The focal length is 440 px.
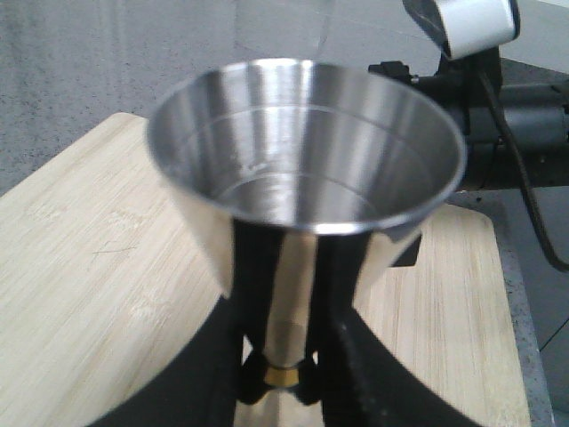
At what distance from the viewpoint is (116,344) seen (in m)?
0.18

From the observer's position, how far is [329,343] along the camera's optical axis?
87 mm

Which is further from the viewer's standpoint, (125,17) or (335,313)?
(125,17)

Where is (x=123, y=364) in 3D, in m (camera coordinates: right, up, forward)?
(-0.063, -0.066, 0.173)

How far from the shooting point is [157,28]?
522mm

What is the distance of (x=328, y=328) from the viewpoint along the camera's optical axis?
89mm

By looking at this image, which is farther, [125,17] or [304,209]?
[125,17]

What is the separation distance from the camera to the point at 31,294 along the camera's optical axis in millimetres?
191

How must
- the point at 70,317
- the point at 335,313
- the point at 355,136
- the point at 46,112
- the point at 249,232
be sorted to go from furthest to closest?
the point at 46,112 → the point at 70,317 → the point at 355,136 → the point at 335,313 → the point at 249,232

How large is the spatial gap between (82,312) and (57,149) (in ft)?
0.52

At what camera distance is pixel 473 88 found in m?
0.21

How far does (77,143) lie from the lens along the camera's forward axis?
28.0cm

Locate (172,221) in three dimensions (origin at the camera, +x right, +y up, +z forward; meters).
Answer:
(-0.062, -0.014, 0.240)

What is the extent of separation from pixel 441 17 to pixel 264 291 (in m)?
0.14

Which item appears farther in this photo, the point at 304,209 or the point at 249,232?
the point at 304,209

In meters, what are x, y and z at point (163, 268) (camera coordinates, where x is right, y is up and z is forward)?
(-0.059, -0.035, 0.214)

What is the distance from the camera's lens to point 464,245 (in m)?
0.27

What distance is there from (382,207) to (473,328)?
5.51 inches

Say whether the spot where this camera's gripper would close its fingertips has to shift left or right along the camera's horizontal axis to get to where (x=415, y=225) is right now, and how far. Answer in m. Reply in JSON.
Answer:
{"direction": "right", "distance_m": 0.023}

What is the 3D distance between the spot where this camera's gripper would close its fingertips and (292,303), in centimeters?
3.8

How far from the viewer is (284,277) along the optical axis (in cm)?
7.3

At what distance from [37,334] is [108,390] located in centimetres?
4.0

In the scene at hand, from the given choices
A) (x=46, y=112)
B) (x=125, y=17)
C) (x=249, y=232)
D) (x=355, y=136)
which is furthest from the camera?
(x=125, y=17)

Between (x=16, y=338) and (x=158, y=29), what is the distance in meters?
0.43

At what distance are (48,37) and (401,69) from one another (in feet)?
1.27

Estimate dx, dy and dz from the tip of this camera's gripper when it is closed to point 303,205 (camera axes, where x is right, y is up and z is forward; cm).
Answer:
(0.6, 3.0, 0.6)

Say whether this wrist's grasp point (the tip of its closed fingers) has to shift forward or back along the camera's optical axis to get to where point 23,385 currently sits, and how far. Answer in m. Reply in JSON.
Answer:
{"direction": "forward", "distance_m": 0.044}
